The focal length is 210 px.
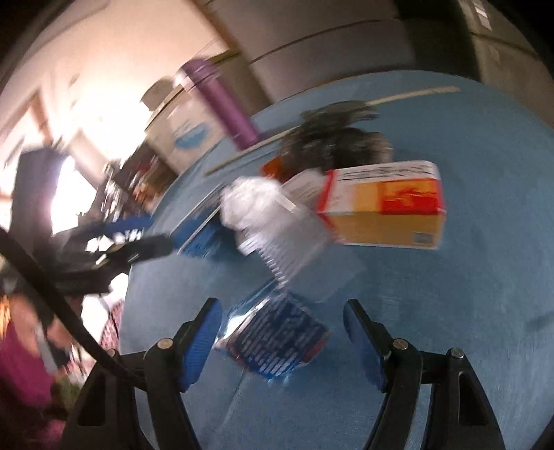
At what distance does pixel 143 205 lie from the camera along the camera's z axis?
2044mm

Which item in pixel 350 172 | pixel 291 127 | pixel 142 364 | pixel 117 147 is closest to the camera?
pixel 142 364

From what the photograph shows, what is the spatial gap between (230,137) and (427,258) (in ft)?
1.37

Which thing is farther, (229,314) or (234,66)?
(234,66)

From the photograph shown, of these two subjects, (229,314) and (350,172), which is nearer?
(350,172)

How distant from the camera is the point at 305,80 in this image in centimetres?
59.2

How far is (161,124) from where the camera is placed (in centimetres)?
116.9

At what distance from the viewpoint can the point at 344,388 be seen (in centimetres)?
11.1

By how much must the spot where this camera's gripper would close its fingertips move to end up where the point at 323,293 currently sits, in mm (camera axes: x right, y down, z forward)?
(32, 2, 29)

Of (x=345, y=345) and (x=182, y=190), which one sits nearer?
(x=345, y=345)

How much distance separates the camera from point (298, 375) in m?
0.13

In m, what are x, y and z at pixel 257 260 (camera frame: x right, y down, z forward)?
(-0.022, 0.018, 0.212)

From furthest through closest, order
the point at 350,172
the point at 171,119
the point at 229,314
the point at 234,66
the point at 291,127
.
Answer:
the point at 171,119 → the point at 234,66 → the point at 291,127 → the point at 229,314 → the point at 350,172

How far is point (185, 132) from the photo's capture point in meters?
1.18

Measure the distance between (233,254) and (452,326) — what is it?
0.22 meters

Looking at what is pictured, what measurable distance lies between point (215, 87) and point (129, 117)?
319.5cm

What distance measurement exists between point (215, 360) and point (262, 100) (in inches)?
47.30

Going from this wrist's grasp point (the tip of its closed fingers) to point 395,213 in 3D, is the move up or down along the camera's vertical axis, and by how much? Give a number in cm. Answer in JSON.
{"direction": "up", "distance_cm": 5.5}

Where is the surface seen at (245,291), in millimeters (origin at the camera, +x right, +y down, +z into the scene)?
(-33, 46, 197)

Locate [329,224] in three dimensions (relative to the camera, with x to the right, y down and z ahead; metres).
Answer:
(0.036, -0.013, 0.151)

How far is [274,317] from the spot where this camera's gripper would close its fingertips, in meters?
0.01

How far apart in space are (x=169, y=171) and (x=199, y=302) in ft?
11.73

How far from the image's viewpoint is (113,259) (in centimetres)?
11.0

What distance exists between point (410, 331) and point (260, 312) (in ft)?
0.33

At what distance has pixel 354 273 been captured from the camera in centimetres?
15.6

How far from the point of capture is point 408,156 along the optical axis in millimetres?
194

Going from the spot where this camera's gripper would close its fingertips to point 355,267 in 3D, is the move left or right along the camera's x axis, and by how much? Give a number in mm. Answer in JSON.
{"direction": "right", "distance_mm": 58}
